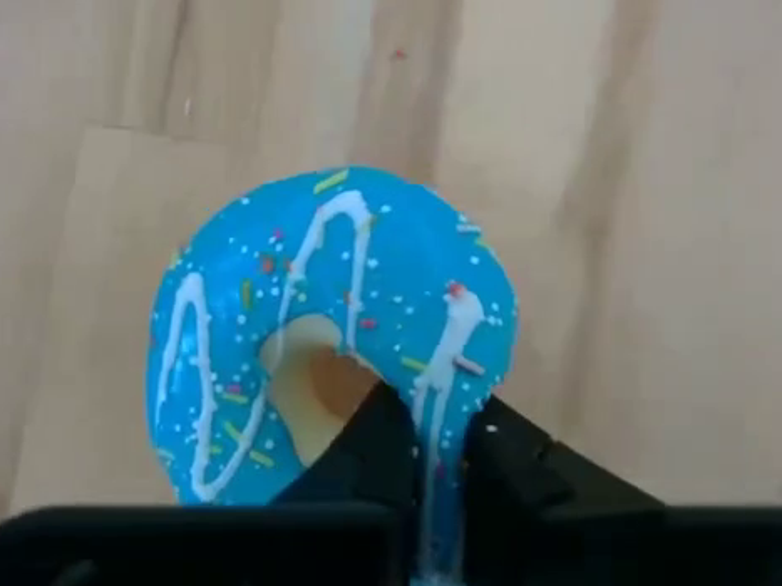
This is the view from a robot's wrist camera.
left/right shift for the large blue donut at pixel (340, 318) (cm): left 1.6
